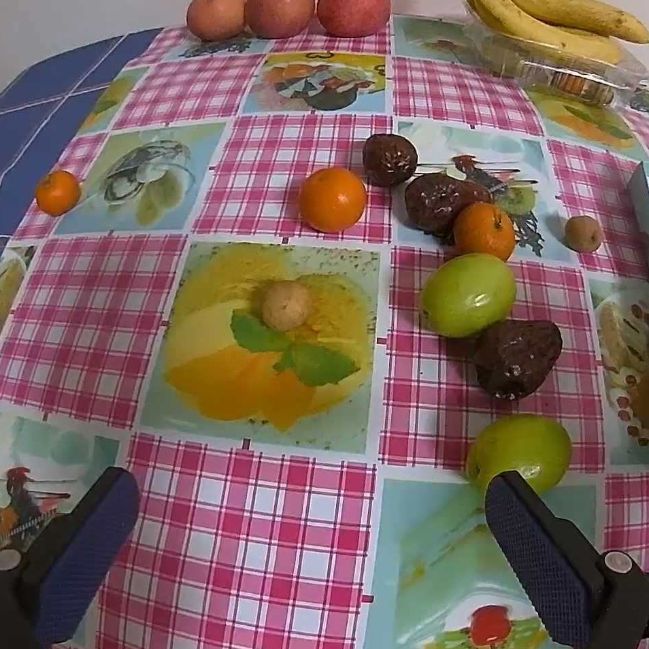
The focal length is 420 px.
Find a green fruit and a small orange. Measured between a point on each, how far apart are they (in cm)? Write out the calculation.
Green fruit: at (469, 294), depth ~ 17.8 cm
Small orange: at (333, 196), depth ~ 21.4 cm
Offset in the image plane ~ 8.3 cm
Depth offset = 21.4 - 17.8 = 3.6 cm
Straight-line distance = sqrt(offset in the image plane**2 + depth offset**2) = sqrt(8.3**2 + 3.6**2) = 9.0 cm
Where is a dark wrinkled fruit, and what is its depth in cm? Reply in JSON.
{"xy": [514, 356], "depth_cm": 16.8}
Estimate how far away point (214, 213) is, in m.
0.253
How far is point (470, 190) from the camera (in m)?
0.217
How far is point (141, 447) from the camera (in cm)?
19.4
